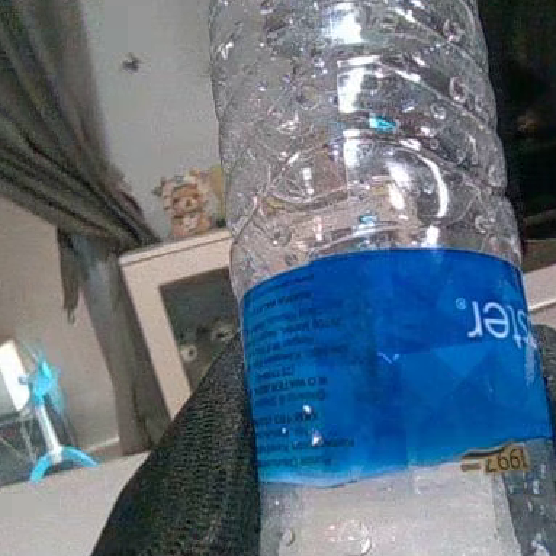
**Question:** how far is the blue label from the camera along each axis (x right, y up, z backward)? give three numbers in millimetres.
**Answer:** (6, -6, -68)

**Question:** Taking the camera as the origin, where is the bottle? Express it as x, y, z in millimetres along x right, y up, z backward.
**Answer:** (1, 15, -77)

